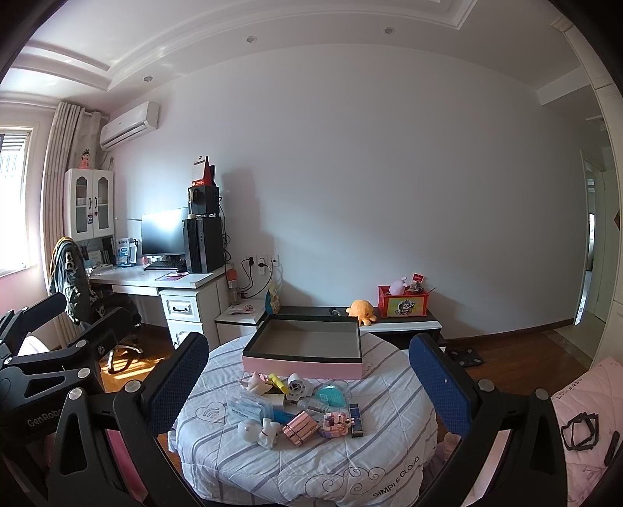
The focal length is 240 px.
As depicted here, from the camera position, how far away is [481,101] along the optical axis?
1.300 metres

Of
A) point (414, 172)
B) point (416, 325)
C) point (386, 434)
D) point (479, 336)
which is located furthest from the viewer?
point (479, 336)

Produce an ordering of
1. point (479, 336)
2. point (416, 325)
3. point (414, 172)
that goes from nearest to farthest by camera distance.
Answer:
1. point (416, 325)
2. point (414, 172)
3. point (479, 336)

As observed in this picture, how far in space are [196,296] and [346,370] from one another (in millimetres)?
1091

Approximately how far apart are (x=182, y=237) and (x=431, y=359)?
1902 mm

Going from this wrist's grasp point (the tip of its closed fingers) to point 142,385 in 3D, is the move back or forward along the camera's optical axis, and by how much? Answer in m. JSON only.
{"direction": "back", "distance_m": 0.065}

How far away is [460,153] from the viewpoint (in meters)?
1.449

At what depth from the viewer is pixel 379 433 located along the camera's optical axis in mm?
334

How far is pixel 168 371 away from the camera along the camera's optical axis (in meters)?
0.074

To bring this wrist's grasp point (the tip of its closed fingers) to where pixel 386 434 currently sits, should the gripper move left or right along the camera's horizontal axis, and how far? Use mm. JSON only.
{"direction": "right", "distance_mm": 138}

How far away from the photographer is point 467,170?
1.467 m

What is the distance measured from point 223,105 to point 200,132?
0.985ft

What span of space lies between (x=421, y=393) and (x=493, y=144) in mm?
2102

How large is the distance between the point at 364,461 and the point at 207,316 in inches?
52.59

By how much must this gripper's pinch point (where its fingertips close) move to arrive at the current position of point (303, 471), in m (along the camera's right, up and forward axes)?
(-0.007, -0.271, 0.136)

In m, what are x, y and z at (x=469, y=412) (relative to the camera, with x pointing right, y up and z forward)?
(0.054, -0.048, 0.055)

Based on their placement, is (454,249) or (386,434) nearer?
(386,434)

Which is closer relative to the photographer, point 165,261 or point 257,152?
point 257,152

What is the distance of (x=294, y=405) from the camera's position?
42.3 cm

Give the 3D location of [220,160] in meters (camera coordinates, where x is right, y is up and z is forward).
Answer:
(-0.687, 0.846, 1.678)

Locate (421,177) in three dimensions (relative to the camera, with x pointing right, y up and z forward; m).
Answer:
(0.836, 0.656, 1.535)

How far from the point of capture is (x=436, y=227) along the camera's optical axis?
1.583 meters

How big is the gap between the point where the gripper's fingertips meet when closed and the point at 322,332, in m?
0.630

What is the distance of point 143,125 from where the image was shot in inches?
61.23

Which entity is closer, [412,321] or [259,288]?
[412,321]

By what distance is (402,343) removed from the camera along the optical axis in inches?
54.17

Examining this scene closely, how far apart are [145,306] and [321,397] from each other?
7.793 feet
